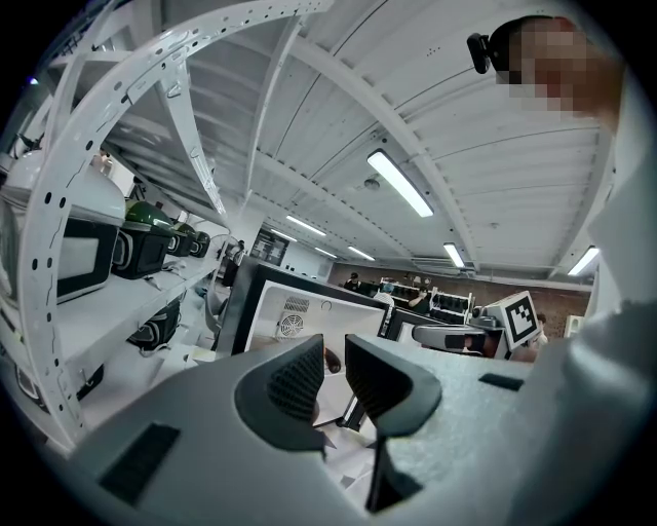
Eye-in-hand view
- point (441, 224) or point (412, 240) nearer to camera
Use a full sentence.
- Between point (441, 224) and point (412, 240), the one closer to the camera is point (441, 224).
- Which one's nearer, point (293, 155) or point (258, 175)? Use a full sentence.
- Comparing how far point (293, 155) and point (258, 175) are from the camera, the nearer is point (293, 155).
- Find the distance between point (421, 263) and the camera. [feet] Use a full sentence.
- The distance from the camera to point (421, 263) comes out to 13.3 feet.
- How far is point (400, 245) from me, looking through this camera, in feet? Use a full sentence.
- In this image, the depth of point (400, 245) is roughly 13.2 feet.
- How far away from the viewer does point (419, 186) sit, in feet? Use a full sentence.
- The range from the camera to point (419, 186) is 6.1 feet.
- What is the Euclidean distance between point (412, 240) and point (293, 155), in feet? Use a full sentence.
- Point (293, 155) lies at a distance from point (412, 240) of about 10.5 feet.
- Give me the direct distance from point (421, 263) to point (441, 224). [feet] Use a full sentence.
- The distance separating point (421, 263) and point (441, 224) is roughly 6.1 feet.
